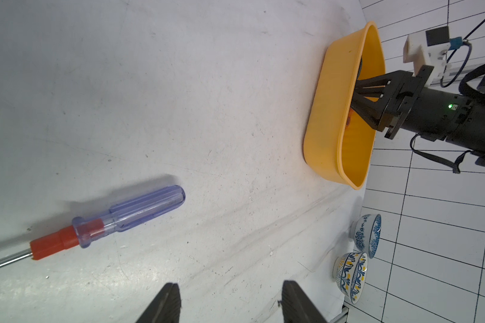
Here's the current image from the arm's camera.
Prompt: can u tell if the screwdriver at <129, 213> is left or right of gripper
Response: left

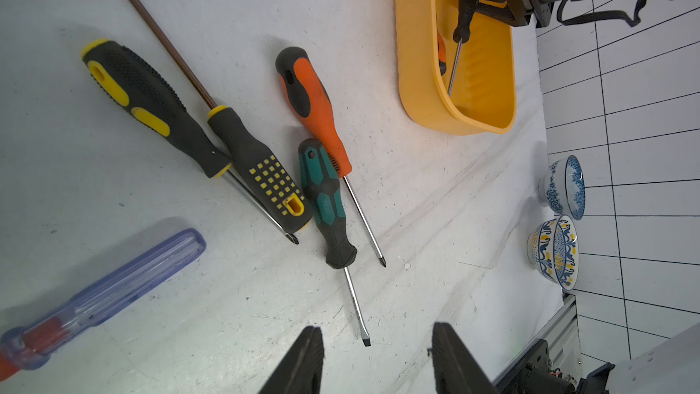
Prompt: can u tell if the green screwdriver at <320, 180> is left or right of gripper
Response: left

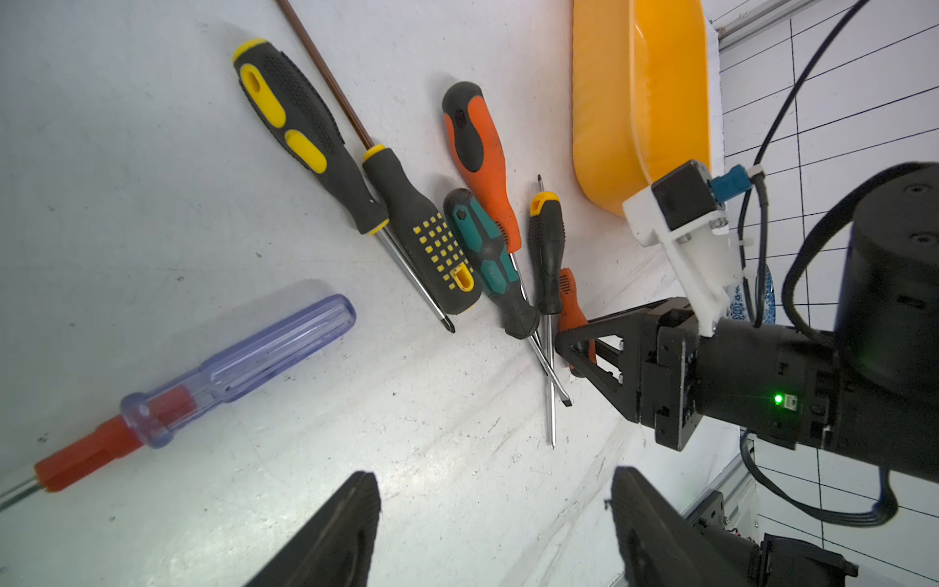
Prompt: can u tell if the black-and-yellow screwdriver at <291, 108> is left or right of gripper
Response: left

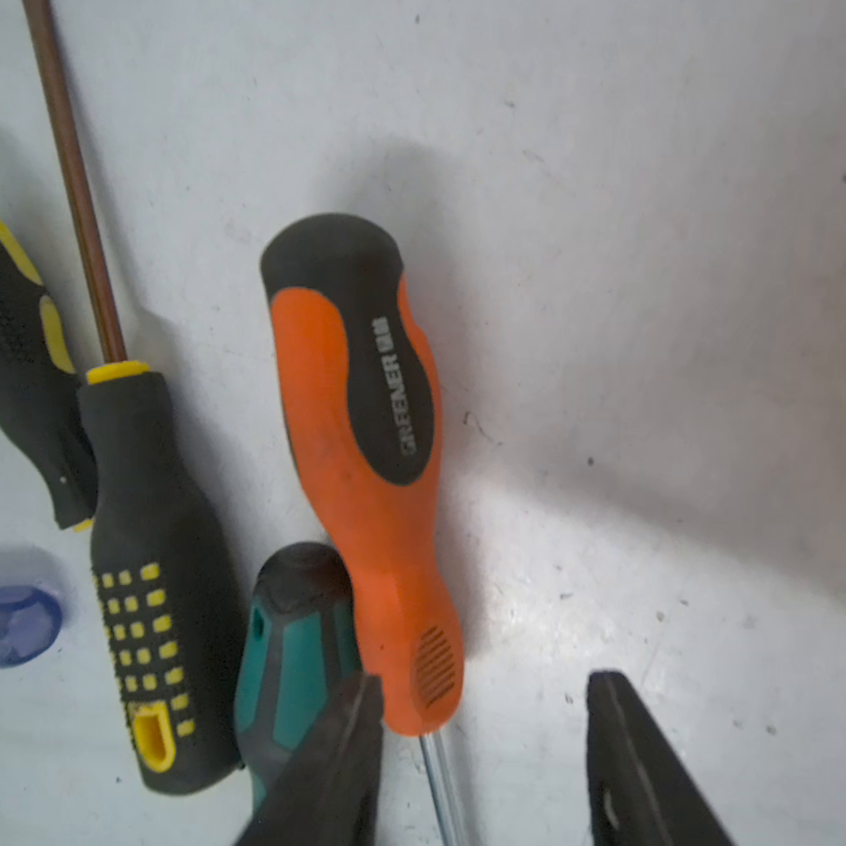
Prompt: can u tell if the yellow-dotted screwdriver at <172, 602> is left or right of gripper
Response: left

